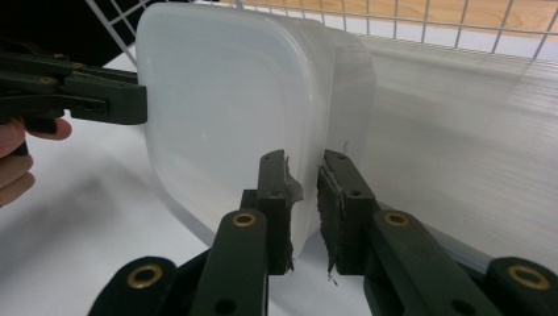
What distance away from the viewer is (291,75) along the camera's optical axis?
3.71 inches

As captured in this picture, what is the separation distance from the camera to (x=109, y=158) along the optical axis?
0.28m

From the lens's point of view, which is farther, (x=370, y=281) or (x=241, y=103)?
(x=241, y=103)

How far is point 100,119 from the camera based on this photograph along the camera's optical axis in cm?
16.4

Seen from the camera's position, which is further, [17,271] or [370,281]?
[17,271]

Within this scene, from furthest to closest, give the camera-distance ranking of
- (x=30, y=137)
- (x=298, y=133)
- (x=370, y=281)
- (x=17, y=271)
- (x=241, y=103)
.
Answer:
1. (x=30, y=137)
2. (x=17, y=271)
3. (x=241, y=103)
4. (x=298, y=133)
5. (x=370, y=281)

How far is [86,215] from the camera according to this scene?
0.801ft

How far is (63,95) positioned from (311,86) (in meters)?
0.14

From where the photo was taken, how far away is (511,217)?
0.14 m

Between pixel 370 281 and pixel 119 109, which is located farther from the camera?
pixel 119 109

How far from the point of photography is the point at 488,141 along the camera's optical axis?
6.66 inches

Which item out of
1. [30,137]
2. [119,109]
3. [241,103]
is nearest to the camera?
[241,103]

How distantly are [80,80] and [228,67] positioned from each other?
0.09 m

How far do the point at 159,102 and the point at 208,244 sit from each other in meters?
0.10

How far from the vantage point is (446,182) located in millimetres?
161

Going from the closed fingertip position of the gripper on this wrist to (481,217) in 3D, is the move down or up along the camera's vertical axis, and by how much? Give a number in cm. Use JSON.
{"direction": "down", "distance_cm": 2.4}

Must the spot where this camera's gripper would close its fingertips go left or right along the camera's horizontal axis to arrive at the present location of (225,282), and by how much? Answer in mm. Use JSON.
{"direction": "left", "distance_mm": 18}

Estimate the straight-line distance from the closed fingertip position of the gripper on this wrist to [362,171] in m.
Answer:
0.08

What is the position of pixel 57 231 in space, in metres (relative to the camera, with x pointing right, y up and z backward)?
(-0.188, -0.062, -0.241)

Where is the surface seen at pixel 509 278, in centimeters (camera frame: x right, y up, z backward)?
(4.4, -2.3, -5.4)

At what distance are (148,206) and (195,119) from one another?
110mm

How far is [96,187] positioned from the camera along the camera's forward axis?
0.26 meters

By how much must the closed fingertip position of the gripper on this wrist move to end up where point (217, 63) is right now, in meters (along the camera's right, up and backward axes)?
(-0.036, 0.049, -0.016)

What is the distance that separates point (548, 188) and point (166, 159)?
0.21 meters

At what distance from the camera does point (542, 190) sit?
0.14m

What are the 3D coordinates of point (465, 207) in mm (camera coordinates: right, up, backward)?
(99, -26, -150)
